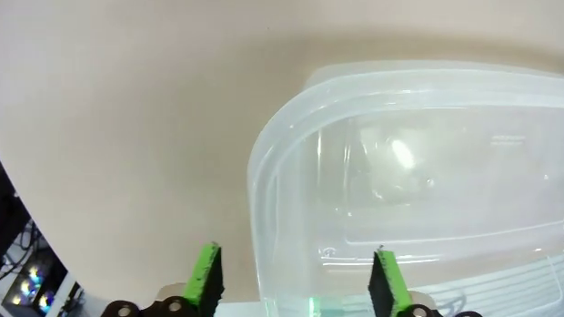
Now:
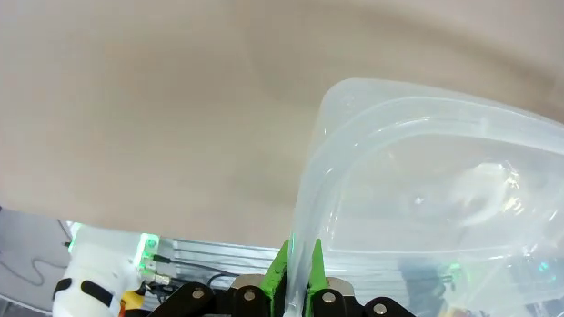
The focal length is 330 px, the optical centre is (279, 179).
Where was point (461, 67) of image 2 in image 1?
out of view
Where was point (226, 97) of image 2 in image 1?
[495, 57]
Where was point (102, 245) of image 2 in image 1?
out of view
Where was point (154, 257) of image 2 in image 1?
[321, 313]
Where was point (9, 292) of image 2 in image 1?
out of view
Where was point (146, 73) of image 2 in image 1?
[375, 29]
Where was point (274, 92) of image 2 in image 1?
[546, 43]
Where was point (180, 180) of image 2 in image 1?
[422, 203]
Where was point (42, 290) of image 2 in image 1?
out of view
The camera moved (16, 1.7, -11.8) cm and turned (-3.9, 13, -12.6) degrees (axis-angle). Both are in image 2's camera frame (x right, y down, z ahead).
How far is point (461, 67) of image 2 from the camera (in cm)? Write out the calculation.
In image 1: out of view, so can't triangulate
Depth by eye ~ 28.3 cm
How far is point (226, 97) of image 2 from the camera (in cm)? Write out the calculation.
In image 1: (495, 57)
Lens distortion: too large to triangulate
Depth by eye ~ 30.5 cm
